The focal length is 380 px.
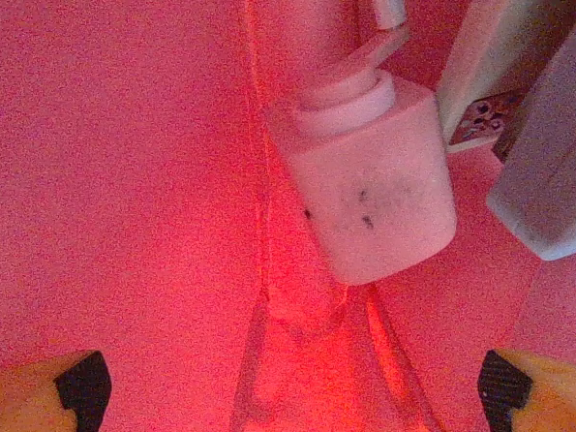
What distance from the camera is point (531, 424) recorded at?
7.3cm

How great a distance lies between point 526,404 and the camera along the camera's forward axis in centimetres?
7.5

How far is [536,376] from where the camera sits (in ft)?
0.241

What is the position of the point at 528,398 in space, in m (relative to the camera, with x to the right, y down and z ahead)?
(0.048, 0.037, 0.074)

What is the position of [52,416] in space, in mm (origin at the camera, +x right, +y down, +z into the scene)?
(-46, 39, 74)

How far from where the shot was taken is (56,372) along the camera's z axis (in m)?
0.077

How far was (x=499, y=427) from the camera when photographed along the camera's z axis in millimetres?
85

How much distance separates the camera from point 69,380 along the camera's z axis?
79 mm

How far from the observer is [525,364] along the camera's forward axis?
7.8 centimetres

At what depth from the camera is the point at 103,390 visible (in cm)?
9.2

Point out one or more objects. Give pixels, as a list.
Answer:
- white squarish bottle (375,187)
